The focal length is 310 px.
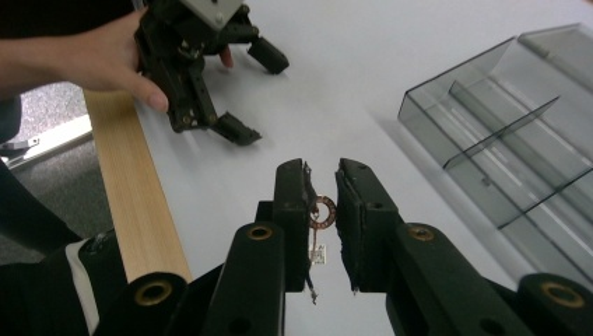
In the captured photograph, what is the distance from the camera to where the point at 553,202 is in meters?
0.24

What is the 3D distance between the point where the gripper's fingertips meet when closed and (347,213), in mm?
25

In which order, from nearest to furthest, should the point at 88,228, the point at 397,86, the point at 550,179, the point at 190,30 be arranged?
the point at 190,30 < the point at 550,179 < the point at 397,86 < the point at 88,228

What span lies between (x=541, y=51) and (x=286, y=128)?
0.760 feet

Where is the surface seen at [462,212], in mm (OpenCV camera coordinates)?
(134, 36, 244)

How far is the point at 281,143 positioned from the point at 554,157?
9.31 inches

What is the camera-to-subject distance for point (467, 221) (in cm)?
24.0

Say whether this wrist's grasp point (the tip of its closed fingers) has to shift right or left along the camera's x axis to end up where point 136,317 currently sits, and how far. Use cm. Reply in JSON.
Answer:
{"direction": "left", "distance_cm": 3.6}

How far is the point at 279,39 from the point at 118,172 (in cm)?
22.4

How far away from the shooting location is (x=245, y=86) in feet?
1.06

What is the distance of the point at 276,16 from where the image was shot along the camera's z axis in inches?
14.72

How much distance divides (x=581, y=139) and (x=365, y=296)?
0.23 meters

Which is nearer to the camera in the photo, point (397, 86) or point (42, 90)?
point (397, 86)

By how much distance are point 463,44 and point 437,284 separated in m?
0.35

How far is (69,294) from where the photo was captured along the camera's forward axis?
11.71 inches

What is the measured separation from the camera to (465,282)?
5.5cm

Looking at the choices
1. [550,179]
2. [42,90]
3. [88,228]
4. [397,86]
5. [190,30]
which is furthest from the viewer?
[42,90]

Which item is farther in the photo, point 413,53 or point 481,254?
point 413,53

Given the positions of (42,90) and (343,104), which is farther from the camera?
(42,90)

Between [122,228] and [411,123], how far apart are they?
270mm

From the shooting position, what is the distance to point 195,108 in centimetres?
24.9

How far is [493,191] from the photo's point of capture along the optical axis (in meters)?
0.21

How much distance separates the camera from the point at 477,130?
0.27 metres

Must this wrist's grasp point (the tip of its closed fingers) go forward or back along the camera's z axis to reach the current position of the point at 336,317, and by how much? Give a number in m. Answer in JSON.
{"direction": "forward", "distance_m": 0.104}

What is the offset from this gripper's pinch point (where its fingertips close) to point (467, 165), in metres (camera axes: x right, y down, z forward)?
(0.118, -0.008, 0.112)

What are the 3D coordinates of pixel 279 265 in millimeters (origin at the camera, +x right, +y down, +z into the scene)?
(-3, 20, 61)

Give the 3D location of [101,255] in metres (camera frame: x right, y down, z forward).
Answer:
(-0.203, 0.091, 0.314)
